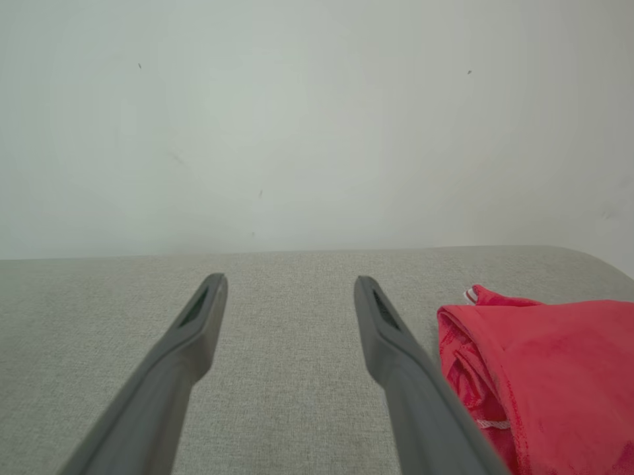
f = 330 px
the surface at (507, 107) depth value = 57.6 cm
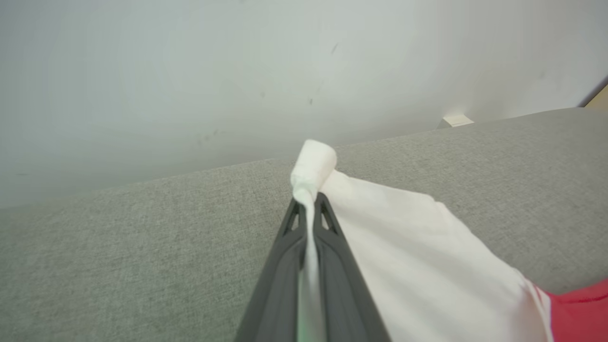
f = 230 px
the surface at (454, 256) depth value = 13.8 cm
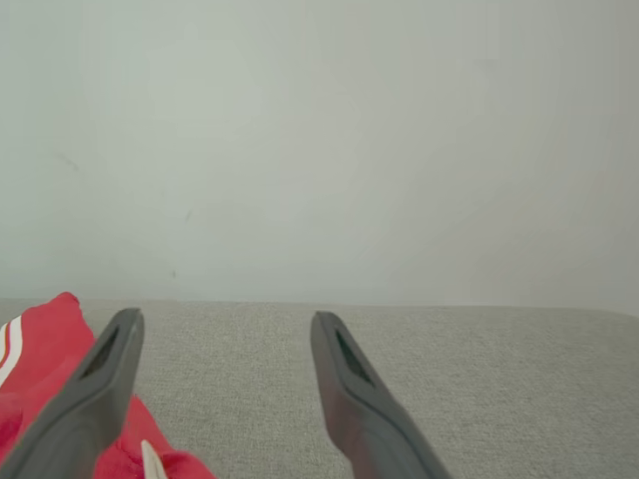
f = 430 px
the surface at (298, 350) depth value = 31.5 cm
